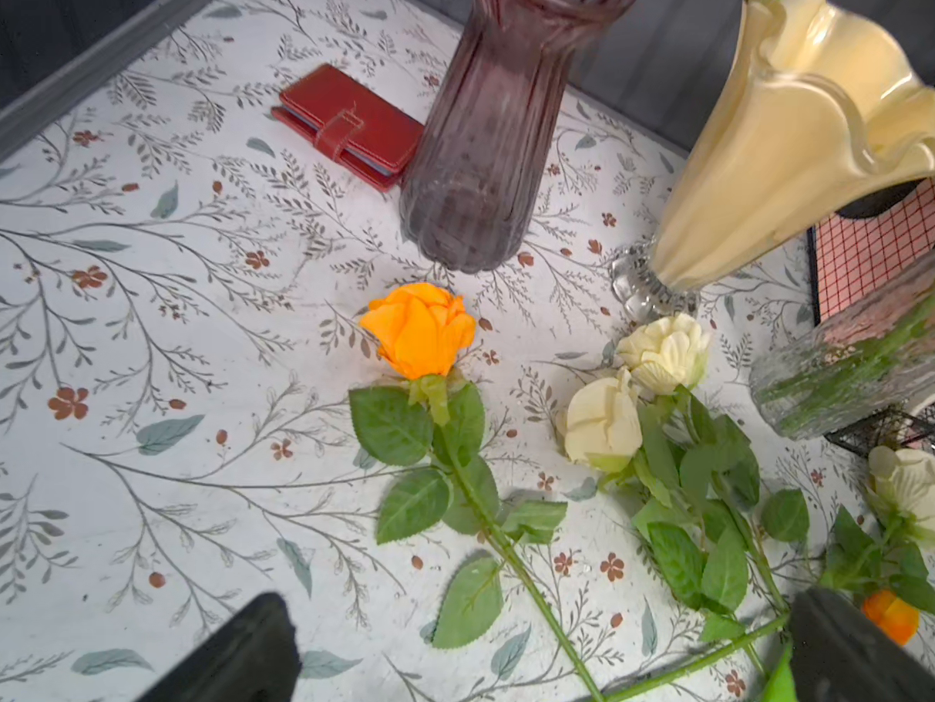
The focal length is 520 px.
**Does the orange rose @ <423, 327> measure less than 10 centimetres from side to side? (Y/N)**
Y

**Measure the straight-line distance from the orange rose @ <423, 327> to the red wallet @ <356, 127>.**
Best guess: 18.5 centimetres.

